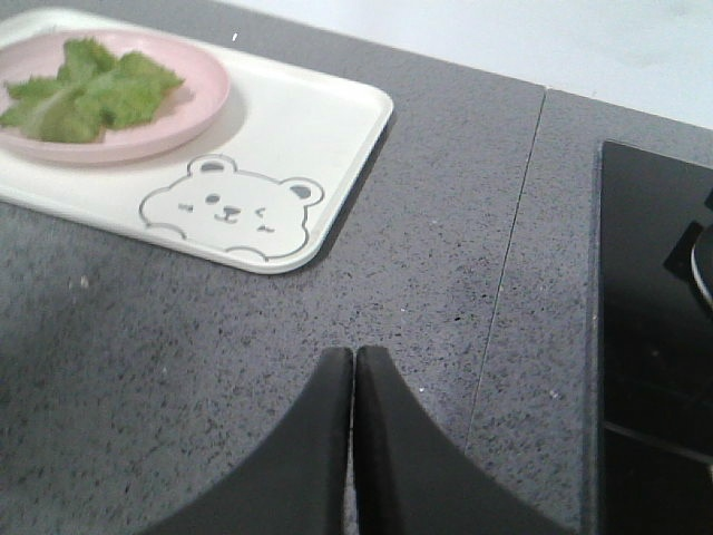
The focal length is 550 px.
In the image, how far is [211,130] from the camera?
0.45 metres

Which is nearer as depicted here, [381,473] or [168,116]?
[381,473]

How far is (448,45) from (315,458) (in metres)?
0.61

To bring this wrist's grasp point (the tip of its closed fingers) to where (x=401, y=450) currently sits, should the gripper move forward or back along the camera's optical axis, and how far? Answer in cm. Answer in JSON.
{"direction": "back", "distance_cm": 4.3}

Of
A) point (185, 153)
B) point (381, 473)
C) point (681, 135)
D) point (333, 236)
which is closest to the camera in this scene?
point (381, 473)

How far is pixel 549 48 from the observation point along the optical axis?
1.918ft

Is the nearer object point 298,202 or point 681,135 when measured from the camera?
point 298,202

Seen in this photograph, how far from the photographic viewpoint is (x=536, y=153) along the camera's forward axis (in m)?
0.49

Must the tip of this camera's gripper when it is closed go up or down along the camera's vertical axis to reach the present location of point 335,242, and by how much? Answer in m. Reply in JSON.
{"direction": "up", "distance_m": 0.034}

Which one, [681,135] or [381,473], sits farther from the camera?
[681,135]

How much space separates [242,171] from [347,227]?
0.312 feet

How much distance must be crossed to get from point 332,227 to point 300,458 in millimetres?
306

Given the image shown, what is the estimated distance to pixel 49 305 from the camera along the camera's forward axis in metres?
0.30

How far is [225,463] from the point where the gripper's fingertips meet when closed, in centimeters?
15.1

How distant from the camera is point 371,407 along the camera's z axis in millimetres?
91

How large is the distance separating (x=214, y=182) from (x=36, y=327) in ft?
0.51

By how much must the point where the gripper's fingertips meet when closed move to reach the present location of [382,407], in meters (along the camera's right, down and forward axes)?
(0.004, -0.004, -0.030)

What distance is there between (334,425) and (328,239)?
286mm

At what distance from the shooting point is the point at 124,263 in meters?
0.33

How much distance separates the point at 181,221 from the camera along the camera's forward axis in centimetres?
35.9

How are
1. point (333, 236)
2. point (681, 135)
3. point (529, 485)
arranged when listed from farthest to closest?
point (681, 135), point (333, 236), point (529, 485)

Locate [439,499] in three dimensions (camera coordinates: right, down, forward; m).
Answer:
(0.010, 0.029, 0.065)

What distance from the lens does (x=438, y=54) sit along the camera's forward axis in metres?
0.63

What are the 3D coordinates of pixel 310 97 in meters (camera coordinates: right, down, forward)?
(-0.042, -0.139, 0.509)

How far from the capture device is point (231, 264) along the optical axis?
0.33 m

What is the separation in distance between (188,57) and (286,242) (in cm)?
24.2

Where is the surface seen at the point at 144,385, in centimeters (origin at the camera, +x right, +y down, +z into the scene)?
(-10.2, 6.6, 26.8)
